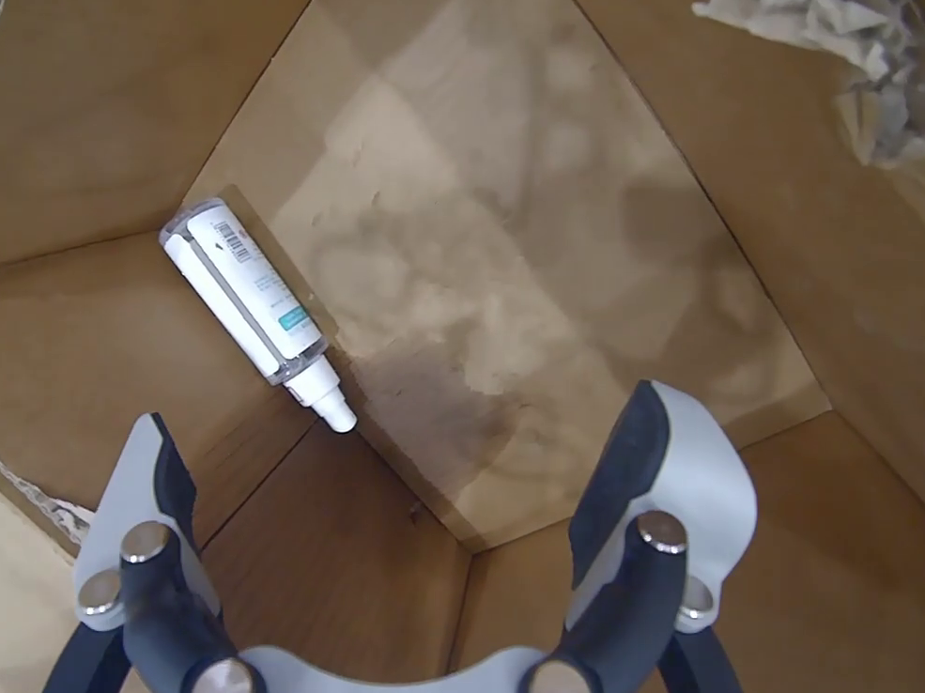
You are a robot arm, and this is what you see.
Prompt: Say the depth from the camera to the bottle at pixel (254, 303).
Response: Roughly 227 millimeters from the viewpoint.

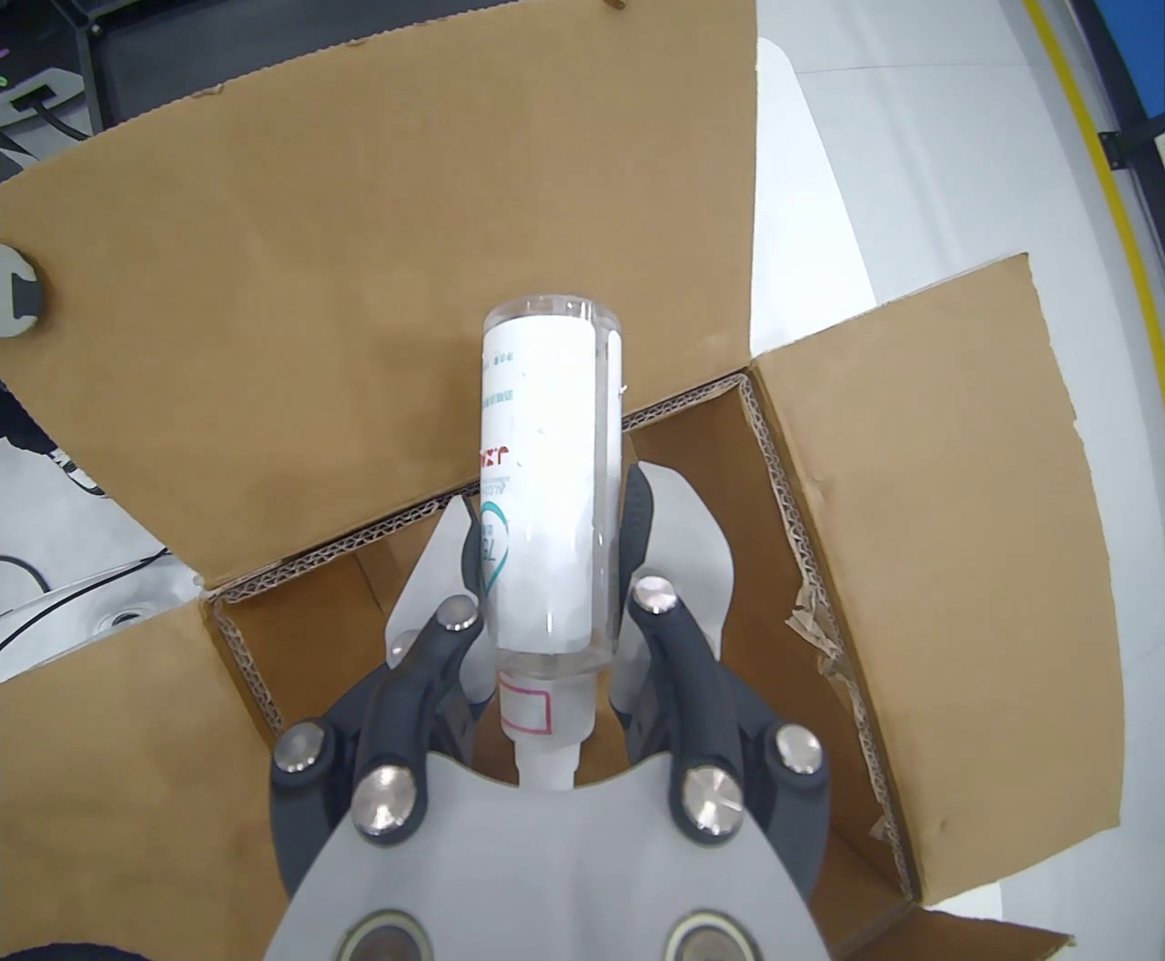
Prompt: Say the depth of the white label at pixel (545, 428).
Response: Roughly 102 millimeters from the viewpoint.

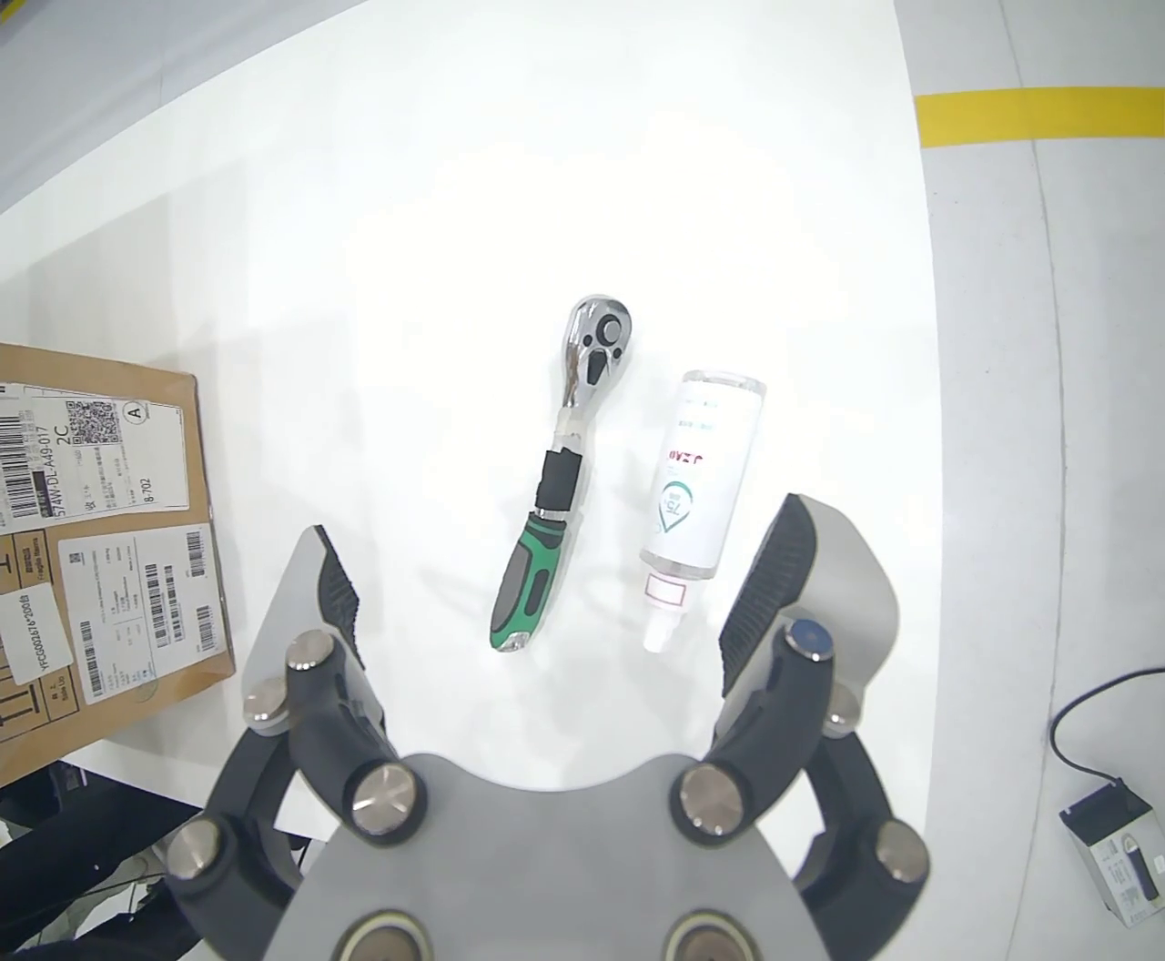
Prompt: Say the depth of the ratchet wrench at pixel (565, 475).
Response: Roughly 236 millimeters from the viewpoint.

